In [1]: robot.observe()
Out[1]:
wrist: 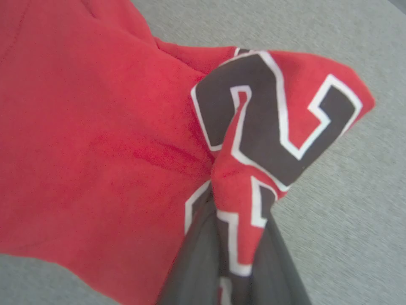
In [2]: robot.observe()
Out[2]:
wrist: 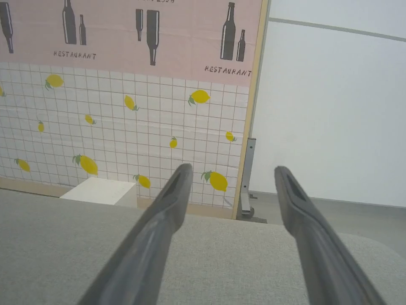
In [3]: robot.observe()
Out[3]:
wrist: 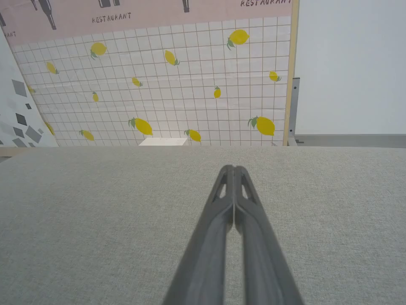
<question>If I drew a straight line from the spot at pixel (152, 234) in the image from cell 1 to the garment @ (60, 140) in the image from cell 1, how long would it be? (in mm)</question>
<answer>81</answer>
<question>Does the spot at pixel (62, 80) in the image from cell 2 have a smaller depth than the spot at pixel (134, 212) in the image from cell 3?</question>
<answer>No</answer>
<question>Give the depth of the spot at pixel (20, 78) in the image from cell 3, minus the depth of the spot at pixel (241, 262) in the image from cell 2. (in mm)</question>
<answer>701</answer>
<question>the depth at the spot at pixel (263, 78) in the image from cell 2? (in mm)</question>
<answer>838</answer>
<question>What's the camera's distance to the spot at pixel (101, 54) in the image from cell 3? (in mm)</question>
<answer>851</answer>
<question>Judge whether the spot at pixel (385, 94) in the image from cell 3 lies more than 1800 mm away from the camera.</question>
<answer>No</answer>
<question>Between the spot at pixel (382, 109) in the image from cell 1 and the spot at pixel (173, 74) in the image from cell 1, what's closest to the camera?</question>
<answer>spot at pixel (173, 74) in the image from cell 1</answer>
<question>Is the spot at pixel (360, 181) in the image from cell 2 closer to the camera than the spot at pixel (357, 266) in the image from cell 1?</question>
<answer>No</answer>
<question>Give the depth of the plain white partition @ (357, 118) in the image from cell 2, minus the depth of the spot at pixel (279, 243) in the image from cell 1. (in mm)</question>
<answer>759</answer>
